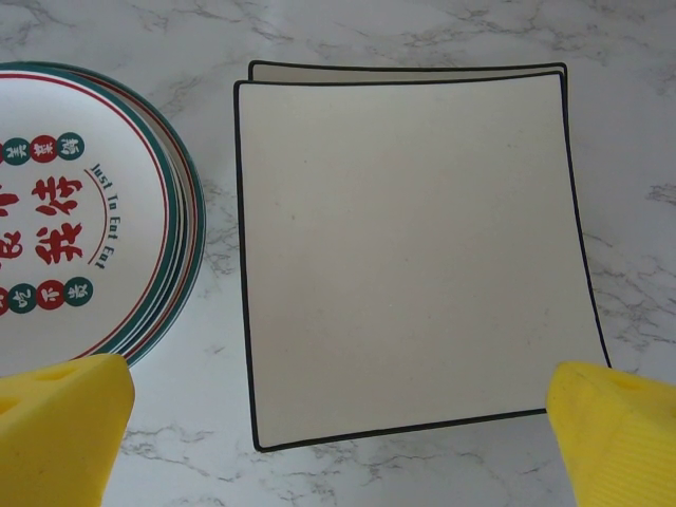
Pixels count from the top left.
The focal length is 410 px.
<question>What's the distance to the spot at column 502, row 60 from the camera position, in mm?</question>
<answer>Its depth is about 305 mm.</answer>
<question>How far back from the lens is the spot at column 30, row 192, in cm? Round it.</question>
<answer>Close to 24 cm.</answer>
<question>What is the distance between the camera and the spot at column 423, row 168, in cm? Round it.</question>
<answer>27 cm.</answer>
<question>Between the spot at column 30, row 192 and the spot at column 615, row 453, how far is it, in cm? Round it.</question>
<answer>Estimated: 29 cm.</answer>
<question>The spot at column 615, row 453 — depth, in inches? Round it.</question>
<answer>Roughly 3 in from the viewpoint.</answer>
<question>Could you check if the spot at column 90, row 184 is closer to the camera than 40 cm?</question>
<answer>yes</answer>
